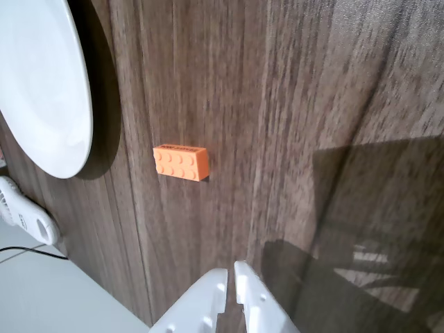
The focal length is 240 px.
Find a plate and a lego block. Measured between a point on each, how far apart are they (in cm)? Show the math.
Plate: pixel (41, 90), depth ≈ 23.4 cm
Lego block: pixel (181, 162), depth ≈ 14.1 cm
Difference in the image plane ≈ 16.2 cm
Depth difference = 23.4 − 14.1 = 9.3 cm
Total distance = √(difference in the image plane² + depth difference²) = √(16.2² + 9.3²) = 18.7 cm
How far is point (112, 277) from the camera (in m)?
0.31
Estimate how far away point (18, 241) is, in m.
0.48
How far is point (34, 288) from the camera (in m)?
0.40
